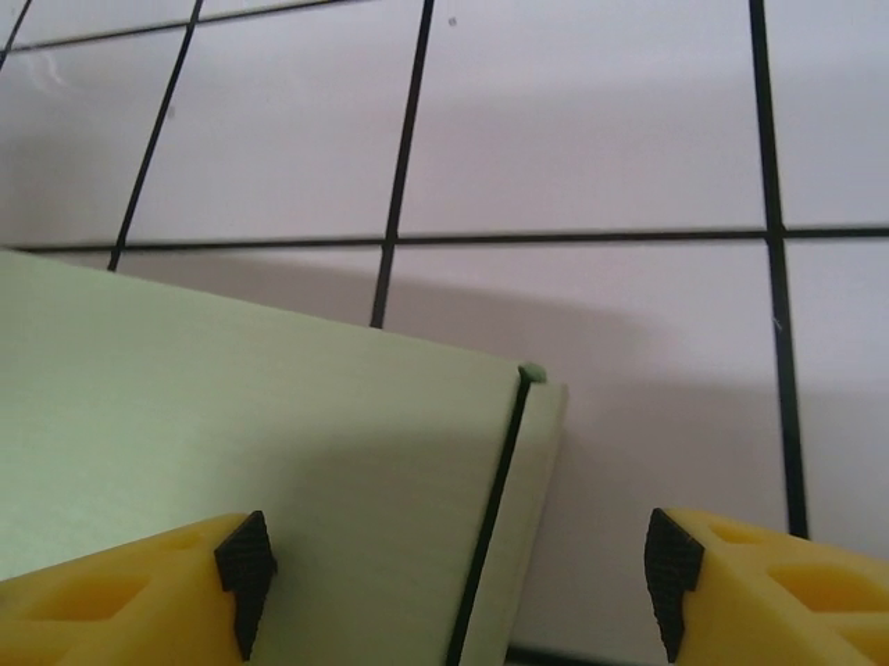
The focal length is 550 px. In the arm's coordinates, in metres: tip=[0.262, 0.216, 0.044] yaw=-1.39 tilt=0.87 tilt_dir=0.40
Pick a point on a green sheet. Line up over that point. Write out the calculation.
Green sheet: at (161, 408)
Where the gripper would land: (456, 541)
Offset right in the picture ≈ -0.067 m
Offset up in the picture ≈ 0.029 m
Picture right, in the arm's axes = (cos(yaw), sin(yaw)) = (cos(-1.39), sin(-1.39)) = (0.180, -0.984)
Picture up, in the arm's axes = (-sin(yaw), cos(yaw)) = (0.984, 0.180)
Move = offset right × picture right + offset up × picture up = -0.067 × (0.180, -0.984) + 0.029 × (0.984, 0.180) = (0.016, 0.071) m
Goal = tip + move = (0.262, 0.216) + (0.016, 0.071) = (0.278, 0.287) m
Distance to move = √(0.016² + 0.071²) = 0.073 m
Lined up already (within 0.02 m)? 0.073 ≥ 0.02, so no
